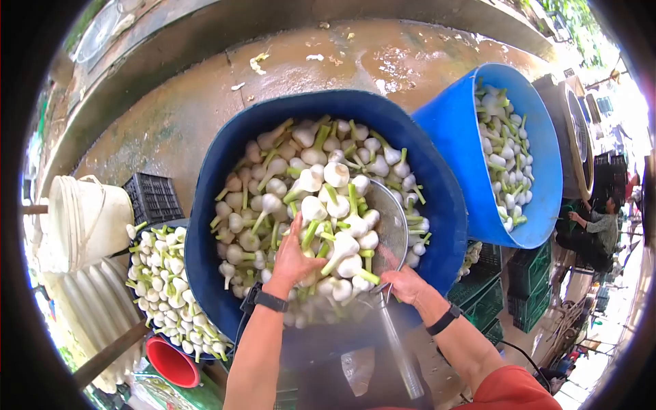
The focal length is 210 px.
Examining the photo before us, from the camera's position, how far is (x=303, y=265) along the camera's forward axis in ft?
1.205

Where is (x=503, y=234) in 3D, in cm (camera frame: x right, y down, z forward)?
(38.2, 7.7, 37.9)

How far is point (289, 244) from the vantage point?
38.3 cm

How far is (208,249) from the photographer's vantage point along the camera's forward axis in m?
0.420

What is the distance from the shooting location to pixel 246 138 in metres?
0.442

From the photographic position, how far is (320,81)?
952mm

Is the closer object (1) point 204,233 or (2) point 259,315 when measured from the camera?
(2) point 259,315

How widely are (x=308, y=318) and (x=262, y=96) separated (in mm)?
980

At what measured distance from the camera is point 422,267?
0.563m

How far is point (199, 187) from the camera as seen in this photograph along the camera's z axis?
12.78 inches

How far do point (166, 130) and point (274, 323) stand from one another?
1.157 m

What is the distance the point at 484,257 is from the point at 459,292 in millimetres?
350

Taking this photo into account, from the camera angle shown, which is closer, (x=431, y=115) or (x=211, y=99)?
(x=431, y=115)

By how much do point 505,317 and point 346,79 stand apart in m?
2.425

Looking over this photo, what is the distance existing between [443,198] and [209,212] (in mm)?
564

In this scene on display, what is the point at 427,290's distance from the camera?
1.131 ft

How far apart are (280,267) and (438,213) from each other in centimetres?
41.7

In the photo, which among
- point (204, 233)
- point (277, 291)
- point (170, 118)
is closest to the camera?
point (277, 291)

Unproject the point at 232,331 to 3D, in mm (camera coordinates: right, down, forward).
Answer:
(-234, 279, 346)

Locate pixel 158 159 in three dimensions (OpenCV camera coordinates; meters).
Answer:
(-0.995, -0.234, 0.812)

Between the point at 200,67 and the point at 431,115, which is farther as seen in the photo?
the point at 200,67

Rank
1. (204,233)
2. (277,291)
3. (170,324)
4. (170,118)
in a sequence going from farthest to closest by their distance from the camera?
(170,118)
(170,324)
(204,233)
(277,291)

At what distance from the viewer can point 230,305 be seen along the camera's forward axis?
414mm
